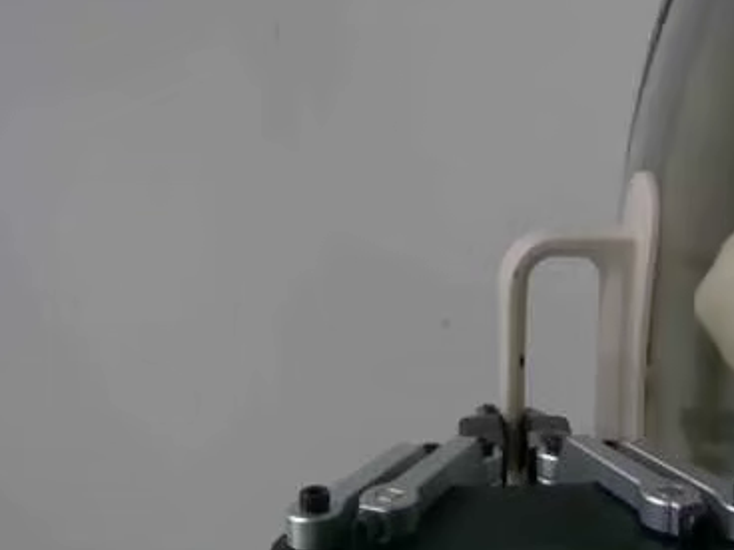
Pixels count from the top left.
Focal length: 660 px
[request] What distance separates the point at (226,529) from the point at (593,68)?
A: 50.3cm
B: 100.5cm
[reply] A
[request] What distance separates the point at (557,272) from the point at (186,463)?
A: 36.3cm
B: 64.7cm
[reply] A
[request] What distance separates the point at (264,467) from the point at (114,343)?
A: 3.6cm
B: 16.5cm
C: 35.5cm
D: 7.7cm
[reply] B
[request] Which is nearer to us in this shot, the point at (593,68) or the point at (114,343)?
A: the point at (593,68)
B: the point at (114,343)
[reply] A
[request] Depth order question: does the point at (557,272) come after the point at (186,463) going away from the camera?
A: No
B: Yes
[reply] A
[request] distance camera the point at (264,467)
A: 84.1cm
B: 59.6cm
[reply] B
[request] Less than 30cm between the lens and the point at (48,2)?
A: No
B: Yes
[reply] A
